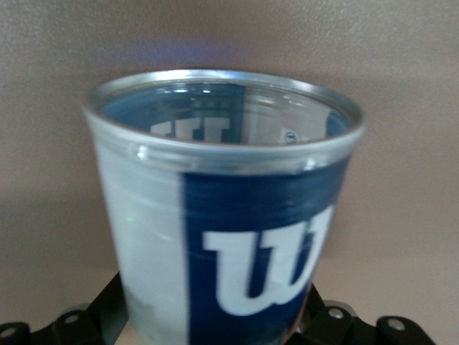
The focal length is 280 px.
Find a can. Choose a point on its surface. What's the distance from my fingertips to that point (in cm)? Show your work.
Where the fingertips would meet: at (212, 274), depth ≈ 16.4 cm
Can: at (224, 163), depth ≈ 8.7 cm
Ahead = object depth - fingertip depth = 8.7 - 16.4 = -7.7 cm
Right of the fingertips ≈ 0.9 cm
Down from the fingertips ≈ -6.3 cm
Straight-line distance = sqrt(ahead^2 + right^2 + down^2) = sqrt((-7.7)^2 + 0.9^2 + (-6.3)^2) = 10.0 cm
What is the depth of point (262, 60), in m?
0.109
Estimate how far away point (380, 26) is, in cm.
10.2
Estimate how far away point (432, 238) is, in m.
0.155
